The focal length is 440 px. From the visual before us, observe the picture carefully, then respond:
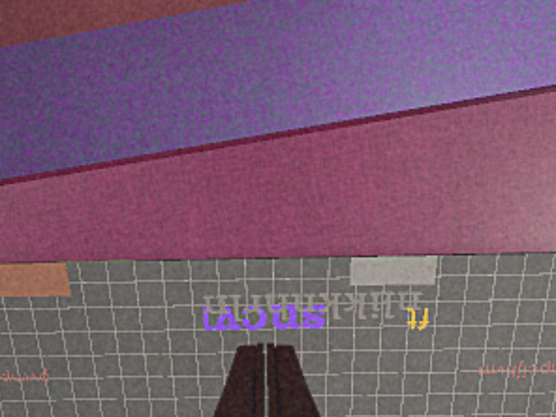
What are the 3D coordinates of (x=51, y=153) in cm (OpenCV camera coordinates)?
(-59.8, -14.5, 115.9)

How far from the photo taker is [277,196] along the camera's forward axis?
0.233 meters

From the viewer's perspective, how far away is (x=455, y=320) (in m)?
0.248

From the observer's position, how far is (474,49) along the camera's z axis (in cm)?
112.2

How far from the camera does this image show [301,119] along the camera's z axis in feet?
3.777

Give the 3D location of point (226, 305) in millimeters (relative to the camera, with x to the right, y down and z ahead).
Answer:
(-29, 55, 244)

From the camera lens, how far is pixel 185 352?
250 mm

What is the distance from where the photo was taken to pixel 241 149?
22.7 cm

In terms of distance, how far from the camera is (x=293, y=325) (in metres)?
0.248

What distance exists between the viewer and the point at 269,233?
0.779 feet

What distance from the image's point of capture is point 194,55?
1.112 meters
